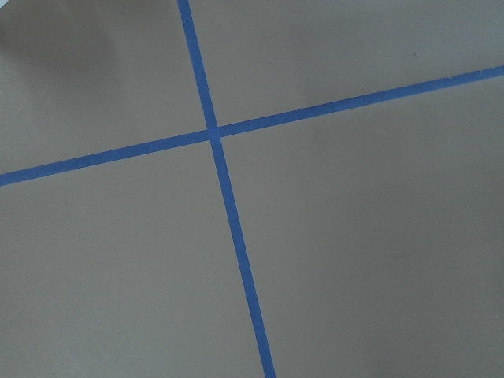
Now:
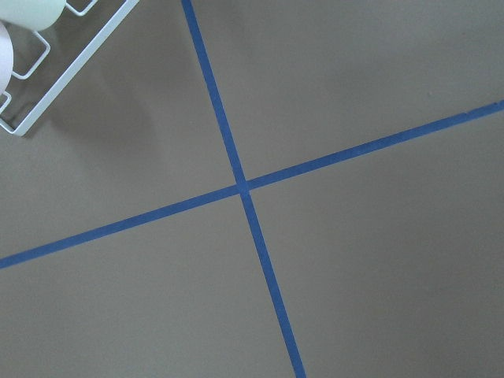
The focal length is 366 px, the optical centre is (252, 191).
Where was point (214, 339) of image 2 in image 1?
[170, 295]
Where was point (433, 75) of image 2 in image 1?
[421, 35]
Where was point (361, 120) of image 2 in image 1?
[344, 73]
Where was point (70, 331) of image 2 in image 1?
[4, 279]
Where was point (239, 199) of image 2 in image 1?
[208, 146]
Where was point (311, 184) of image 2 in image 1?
[287, 137]
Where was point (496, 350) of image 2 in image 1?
[453, 317]
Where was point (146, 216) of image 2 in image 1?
[102, 156]
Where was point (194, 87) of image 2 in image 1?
[166, 16]
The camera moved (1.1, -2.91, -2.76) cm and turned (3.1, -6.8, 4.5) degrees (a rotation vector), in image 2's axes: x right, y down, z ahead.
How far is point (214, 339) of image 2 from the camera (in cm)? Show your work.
Same point in image 1: (170, 295)
Lens distortion: small
Corrected for the turn = (170, 295) rotated by (-3.1, 6.8, -4.5) degrees = (223, 319)
Shift in y = 319 - 339 = -20 px
Pixels from centre = 319 - 191 = 128 px
Depth = (focal length * move down - pixels from centre * move ahead) / shift = (366 * (-2.91) - 128 * (-2.76)) / (-20) = (-1065.06 - (-353.28)) / (-20) = -711.78 / (-20) = 35.6 cm
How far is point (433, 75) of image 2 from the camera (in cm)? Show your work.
Same point in image 1: (421, 35)
Lens distortion: small
Corrected for the turn = (421, 35) rotated by (-3.1, 6.8, -4.5) degrees = (459, 34)
Shift in y = 34 - 75 = -41 px
Pixels from centre = 34 - 191 = -157 px
Depth = (focal length * move down - pixels from centre * move ahead) / shift = (366 * (-2.91) - (-157) * (-2.76)) / (-41) = (-1065.06 - 433.32) / (-41) = -1498.38 / (-41) = 36.5 cm
